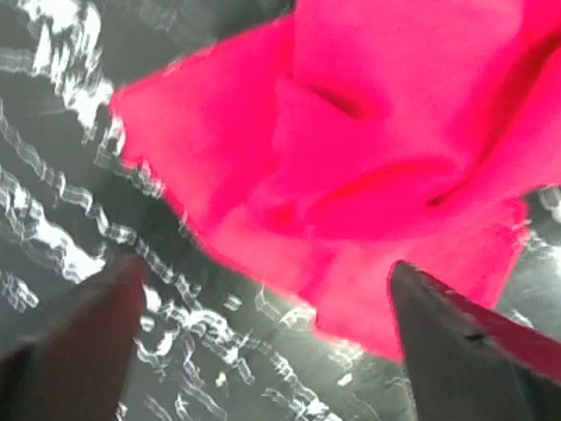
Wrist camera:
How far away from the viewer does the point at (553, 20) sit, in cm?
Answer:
About 29.1cm
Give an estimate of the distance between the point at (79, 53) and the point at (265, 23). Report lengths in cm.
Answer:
About 13.2cm
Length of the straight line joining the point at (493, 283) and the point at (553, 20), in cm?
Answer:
About 16.2cm
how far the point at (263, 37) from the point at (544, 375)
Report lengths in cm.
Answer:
About 30.7cm
